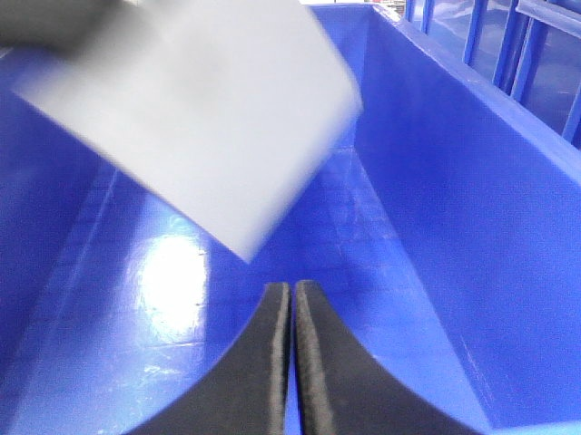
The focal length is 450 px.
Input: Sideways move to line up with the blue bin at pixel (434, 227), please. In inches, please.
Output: Right 4.4 inches.
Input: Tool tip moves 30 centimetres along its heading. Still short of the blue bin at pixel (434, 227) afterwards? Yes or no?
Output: No.
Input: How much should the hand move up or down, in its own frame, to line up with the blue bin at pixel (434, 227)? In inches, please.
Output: Down 2.7 inches.
